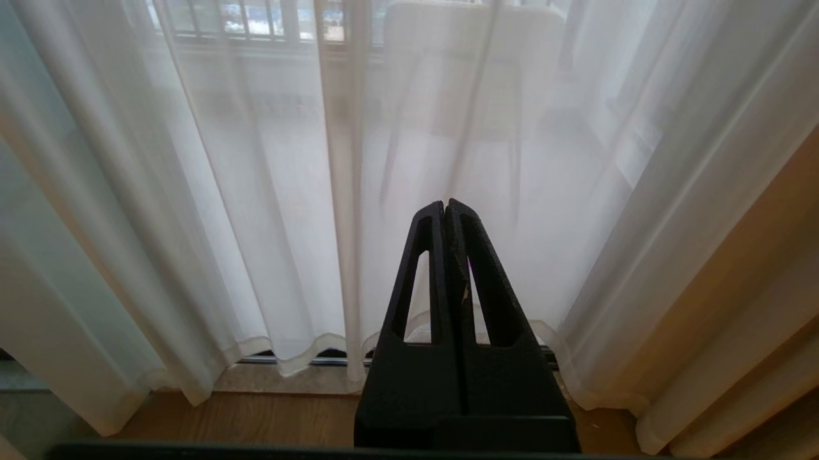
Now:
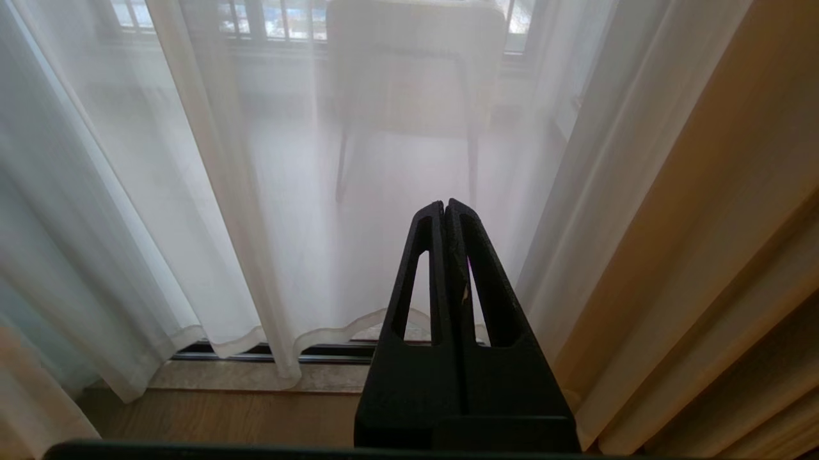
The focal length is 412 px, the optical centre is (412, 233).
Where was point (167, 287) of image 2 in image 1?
[246, 291]
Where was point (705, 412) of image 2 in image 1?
[793, 417]
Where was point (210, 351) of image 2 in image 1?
[274, 355]
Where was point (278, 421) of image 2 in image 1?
[346, 425]
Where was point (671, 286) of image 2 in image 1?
[769, 292]
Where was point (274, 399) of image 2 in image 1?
[341, 403]
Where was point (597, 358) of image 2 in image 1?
[673, 362]
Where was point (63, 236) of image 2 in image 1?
[161, 241]
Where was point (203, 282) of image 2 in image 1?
[283, 287]
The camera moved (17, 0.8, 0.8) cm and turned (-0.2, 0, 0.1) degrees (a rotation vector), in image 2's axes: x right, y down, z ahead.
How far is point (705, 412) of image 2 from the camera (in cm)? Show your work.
In image 1: (793, 417)
Lens distortion: small
With the camera's turn undone = (793, 417) rotated by (0.2, 0, -0.1) degrees = (793, 415)
Disparity in x = 793 - 705 = 88 px
Pixels from centre = 793 - 412 = 381 px
Depth = (focal length · move right - pixels from centre · move ahead) / disparity = (412 · 17 - 381 · 0.8) / 88 = (7004 - 304.8) / 88 = 6699.2 / 88 = 76.1 cm
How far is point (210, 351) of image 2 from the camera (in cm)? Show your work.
In image 1: (274, 355)
Lens distortion: small
With the camera's turn undone = (274, 355) rotated by (0.2, 0, -0.1) degrees = (274, 354)
Disparity in x = 274 - 210 = 64 px
Pixels from centre = 274 - 412 = -138 px
Depth = (focal length · move right - pixels from centre · move ahead) / disparity = (412 · 17 - (-138) · 0.8) / 64 = (7004 - (-110.4)) / 64 = 7114.4 / 64 = 111.2 cm
